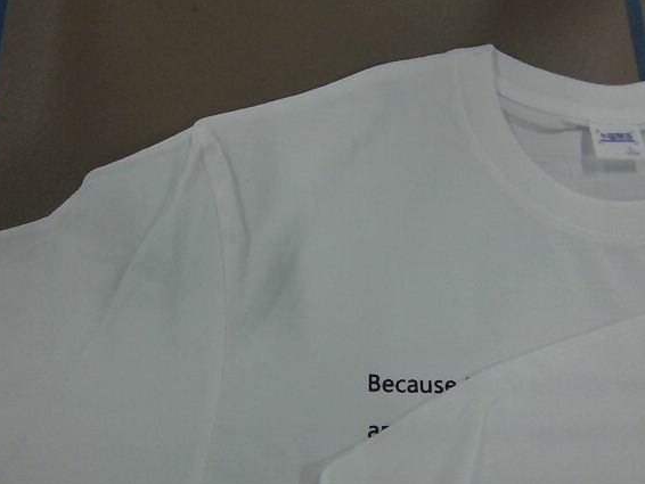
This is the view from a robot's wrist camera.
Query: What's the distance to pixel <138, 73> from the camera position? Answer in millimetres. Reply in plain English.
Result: From where the picture was taken, pixel <138, 73> is about 312mm away.
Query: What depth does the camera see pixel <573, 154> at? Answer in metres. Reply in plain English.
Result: The z-distance from the camera to pixel <573, 154> is 0.308m.
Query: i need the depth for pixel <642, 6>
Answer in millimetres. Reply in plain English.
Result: The estimated depth of pixel <642, 6> from the camera is 335mm.
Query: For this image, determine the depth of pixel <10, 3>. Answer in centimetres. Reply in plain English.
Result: From the lens, pixel <10, 3> is about 32.1cm away.
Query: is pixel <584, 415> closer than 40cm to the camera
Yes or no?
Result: Yes
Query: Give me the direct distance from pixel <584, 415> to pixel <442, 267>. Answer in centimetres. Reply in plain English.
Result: A string stretched from pixel <584, 415> to pixel <442, 267> would measure 10.3cm.
